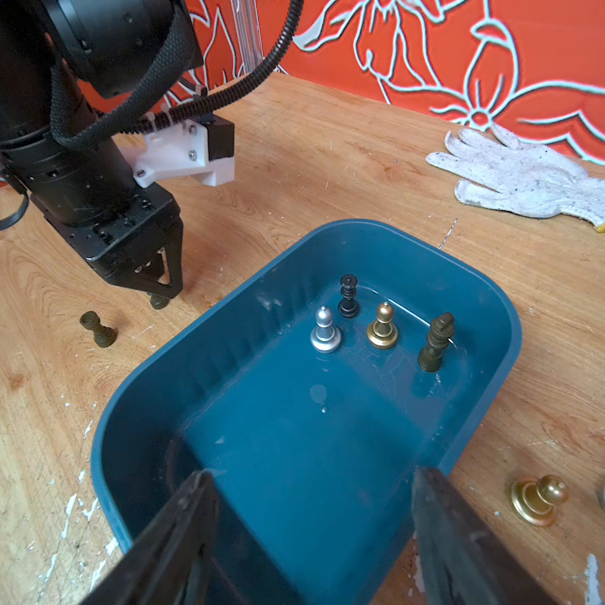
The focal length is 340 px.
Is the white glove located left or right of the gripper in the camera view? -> right
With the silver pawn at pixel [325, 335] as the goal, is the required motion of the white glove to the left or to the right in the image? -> left
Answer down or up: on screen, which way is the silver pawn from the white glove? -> down
